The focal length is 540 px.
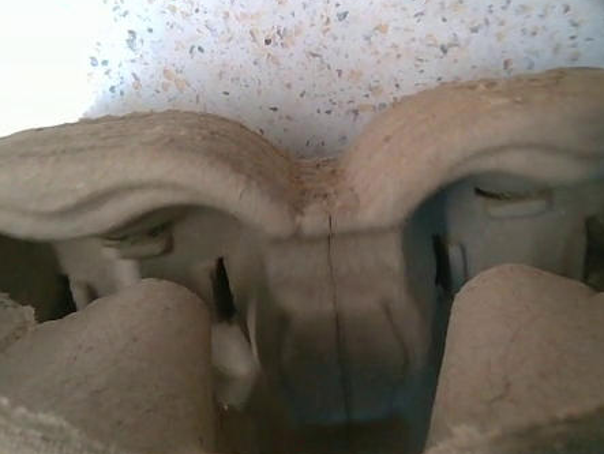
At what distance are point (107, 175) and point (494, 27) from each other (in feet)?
0.452

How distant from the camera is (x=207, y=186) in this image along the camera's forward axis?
0.106 m

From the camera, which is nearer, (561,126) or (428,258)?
(561,126)

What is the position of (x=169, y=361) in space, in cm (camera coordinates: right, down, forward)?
(-1.8, 1.8, 7.2)

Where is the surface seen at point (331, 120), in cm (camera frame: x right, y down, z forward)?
(1.1, -3.7, 18.8)

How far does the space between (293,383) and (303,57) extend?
107 millimetres

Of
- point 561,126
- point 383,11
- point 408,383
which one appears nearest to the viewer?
point 561,126

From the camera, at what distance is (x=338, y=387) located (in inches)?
5.02

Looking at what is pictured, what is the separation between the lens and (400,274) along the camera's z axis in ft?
0.377

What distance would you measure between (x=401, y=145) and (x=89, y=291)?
8.9 cm

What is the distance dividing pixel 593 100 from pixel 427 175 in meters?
0.037

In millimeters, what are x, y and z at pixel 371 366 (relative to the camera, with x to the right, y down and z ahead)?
(16, 33, 124)

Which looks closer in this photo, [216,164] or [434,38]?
[216,164]

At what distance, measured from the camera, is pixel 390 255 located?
0.113 metres

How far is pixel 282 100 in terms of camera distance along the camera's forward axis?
18.5cm

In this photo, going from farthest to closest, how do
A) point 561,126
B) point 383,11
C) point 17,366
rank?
point 383,11
point 561,126
point 17,366

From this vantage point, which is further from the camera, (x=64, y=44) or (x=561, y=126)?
(x=64, y=44)

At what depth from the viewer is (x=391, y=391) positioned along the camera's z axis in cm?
12.8

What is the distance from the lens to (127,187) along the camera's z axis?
106 mm

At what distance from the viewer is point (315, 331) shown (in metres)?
0.120

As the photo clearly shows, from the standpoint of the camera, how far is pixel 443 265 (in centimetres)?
14.1

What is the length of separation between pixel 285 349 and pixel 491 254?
0.060 meters
